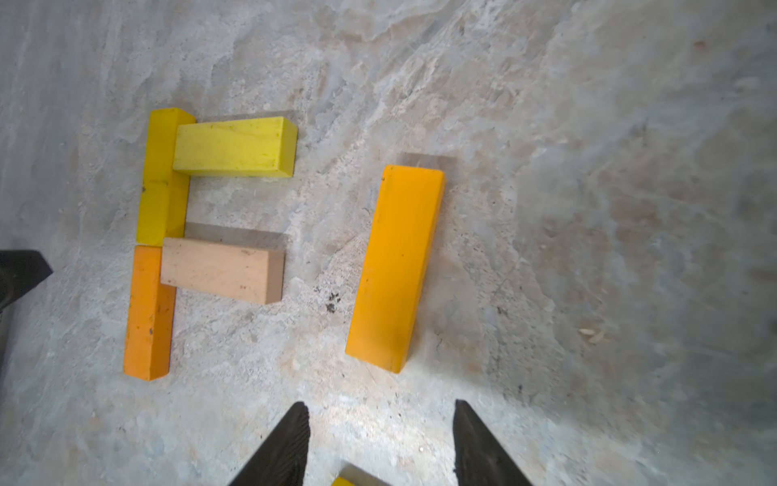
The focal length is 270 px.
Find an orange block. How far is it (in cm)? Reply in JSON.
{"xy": [152, 297], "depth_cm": 19.3}
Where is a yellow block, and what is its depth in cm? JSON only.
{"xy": [411, 188], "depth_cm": 13.0}
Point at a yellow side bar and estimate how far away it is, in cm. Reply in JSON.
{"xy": [166, 184], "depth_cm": 19.2}
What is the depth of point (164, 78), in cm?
22.0
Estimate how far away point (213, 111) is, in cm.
20.0
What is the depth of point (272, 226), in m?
0.18
